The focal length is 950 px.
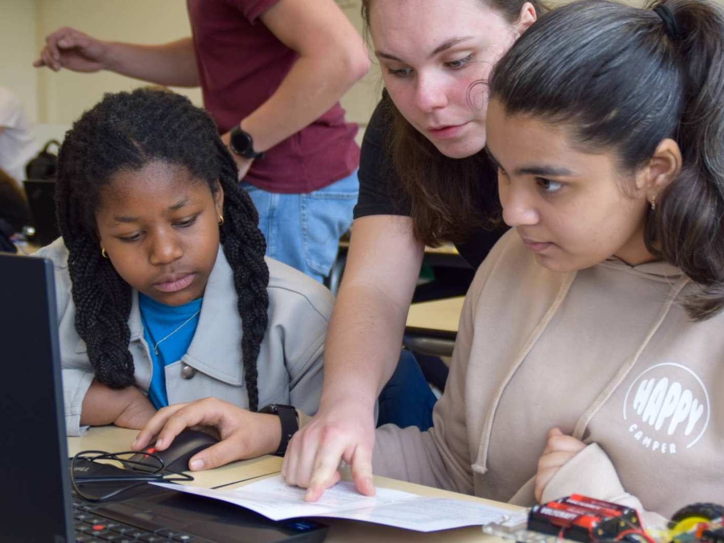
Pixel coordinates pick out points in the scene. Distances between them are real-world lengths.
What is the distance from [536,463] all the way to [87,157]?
2.81 feet

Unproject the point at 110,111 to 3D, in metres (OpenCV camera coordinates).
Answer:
(-0.41, -0.26, 1.54)

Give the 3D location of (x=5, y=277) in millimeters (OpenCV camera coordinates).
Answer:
(-265, 4, 709)

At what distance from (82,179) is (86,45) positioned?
890 mm

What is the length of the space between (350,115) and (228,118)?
4.18 meters

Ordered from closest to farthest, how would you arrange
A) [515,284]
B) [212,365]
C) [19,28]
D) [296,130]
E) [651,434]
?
[651,434], [515,284], [212,365], [296,130], [19,28]

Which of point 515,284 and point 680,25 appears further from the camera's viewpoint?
point 515,284

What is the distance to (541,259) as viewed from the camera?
107cm

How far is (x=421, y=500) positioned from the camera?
1.04 metres

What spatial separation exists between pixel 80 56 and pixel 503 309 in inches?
59.0

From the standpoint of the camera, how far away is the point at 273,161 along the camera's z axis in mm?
2015

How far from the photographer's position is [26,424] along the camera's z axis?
74cm

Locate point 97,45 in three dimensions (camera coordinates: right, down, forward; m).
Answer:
(-0.64, -0.55, 2.31)

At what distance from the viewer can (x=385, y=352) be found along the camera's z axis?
1343mm

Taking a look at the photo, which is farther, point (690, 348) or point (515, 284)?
point (515, 284)

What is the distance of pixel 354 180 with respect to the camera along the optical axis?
6.99 ft

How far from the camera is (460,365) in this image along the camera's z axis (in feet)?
4.30

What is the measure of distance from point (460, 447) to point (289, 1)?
3.12ft

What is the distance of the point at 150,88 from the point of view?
1668 mm

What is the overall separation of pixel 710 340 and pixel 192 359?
83cm

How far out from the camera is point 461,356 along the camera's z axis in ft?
4.31

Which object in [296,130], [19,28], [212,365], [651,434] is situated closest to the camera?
[651,434]

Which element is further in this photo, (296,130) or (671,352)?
(296,130)
